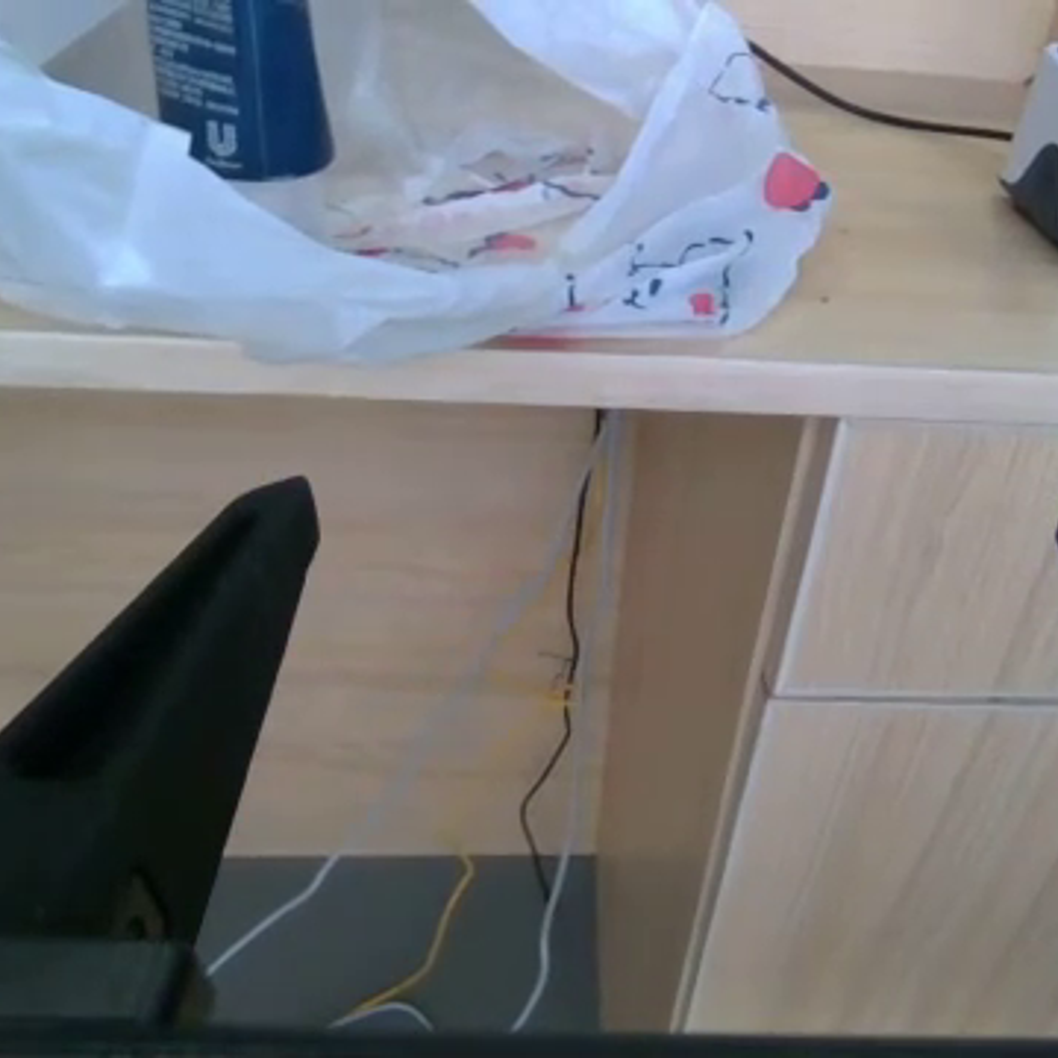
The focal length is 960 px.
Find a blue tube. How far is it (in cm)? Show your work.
Position in the image: (230, 45)
Opposite edges: (160, 97), (318, 77)
Span in the image = √((318 - 160)² + (97 - 77)²) = 159 px
Physical span ≈ 5.4 cm
Distance from the camera = focal length × physical span / span in the image = 960 × 5.4 / 159 = 32.6 cm
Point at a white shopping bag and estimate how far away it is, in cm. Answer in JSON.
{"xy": [433, 236], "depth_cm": 36.3}
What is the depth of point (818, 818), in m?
0.453
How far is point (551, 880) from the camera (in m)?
1.178
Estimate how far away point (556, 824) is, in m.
1.183
